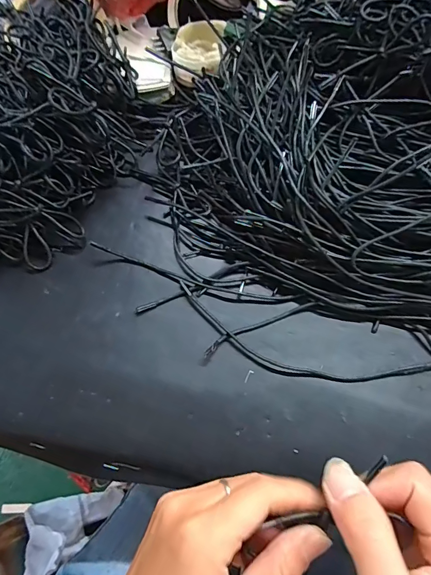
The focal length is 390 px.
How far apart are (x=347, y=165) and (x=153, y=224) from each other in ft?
0.535

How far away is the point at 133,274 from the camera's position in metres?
0.307

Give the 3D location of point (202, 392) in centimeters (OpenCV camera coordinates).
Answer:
(-0.9, 7.3, 27.5)

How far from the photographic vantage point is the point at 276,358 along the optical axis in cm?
28.4

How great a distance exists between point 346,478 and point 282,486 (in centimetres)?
3.1

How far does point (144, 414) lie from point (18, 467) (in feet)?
2.738

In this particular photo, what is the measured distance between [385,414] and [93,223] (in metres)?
0.262

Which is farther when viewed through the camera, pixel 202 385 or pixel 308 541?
pixel 202 385

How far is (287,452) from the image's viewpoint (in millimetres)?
264

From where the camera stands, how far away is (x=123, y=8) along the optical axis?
358 mm

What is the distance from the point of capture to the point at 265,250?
0.990ft

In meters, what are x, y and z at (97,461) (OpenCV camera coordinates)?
(-0.080, 0.118, 0.267)

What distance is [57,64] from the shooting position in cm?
29.7

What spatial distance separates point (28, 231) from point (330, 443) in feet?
0.870

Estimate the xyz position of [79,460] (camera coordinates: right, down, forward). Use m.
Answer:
(-0.093, 0.119, 0.269)

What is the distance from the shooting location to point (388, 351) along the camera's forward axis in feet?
0.956

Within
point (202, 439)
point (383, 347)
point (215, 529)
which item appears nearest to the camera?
point (215, 529)

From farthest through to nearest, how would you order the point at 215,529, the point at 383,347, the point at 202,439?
the point at 383,347 → the point at 202,439 → the point at 215,529

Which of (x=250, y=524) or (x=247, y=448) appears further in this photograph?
(x=247, y=448)

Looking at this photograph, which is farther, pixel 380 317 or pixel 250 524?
pixel 380 317

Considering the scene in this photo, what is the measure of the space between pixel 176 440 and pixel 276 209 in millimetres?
177

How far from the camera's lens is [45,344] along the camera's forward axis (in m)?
0.283

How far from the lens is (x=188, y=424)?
0.267 metres
